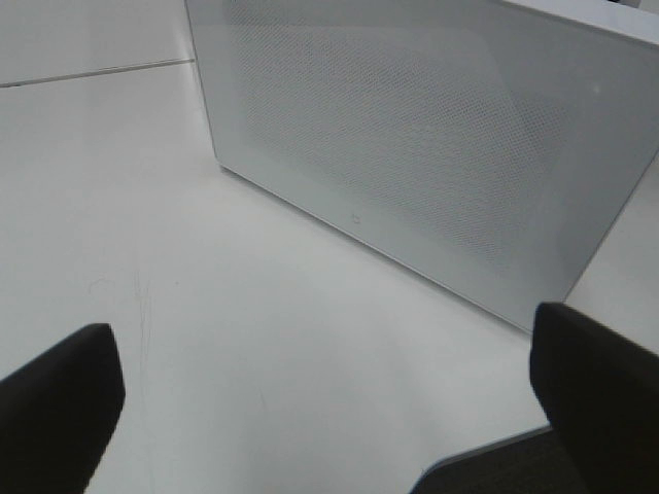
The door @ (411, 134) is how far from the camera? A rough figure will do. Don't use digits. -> Thirty-four centimetres
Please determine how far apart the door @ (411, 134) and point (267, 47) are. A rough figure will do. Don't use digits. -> Twelve centimetres
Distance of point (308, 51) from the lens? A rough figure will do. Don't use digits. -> Thirty-five centimetres
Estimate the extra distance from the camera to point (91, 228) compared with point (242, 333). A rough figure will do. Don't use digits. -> Seven centimetres
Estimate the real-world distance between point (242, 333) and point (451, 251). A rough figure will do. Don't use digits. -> Seventeen centimetres
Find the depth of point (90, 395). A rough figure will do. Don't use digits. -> Eleven centimetres
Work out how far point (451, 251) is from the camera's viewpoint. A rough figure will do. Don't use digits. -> Thirty-nine centimetres
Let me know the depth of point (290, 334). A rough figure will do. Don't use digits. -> Forty centimetres
